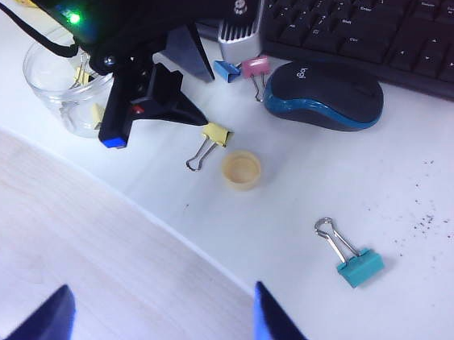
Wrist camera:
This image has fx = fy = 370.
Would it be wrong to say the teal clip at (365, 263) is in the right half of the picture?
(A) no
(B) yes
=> (A)
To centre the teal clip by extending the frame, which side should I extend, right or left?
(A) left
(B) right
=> (B)
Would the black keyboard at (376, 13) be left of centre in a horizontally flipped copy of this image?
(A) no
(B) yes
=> (B)
